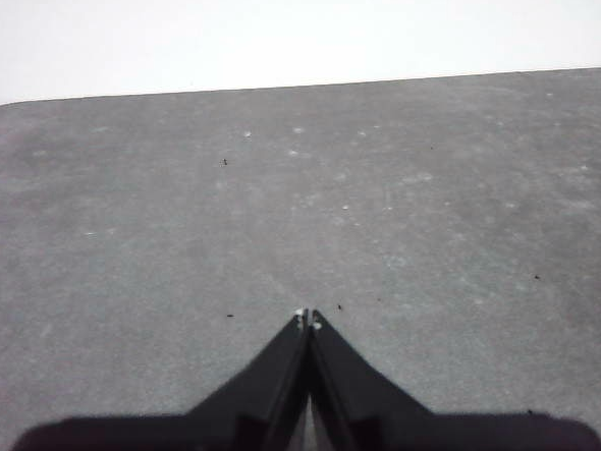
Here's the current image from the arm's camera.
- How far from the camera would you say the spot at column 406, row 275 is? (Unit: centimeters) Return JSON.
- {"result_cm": 33.8}
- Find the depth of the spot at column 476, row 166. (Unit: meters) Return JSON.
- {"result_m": 0.490}
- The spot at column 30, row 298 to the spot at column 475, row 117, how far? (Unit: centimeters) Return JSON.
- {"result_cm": 54.9}
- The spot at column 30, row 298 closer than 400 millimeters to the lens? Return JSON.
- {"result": true}
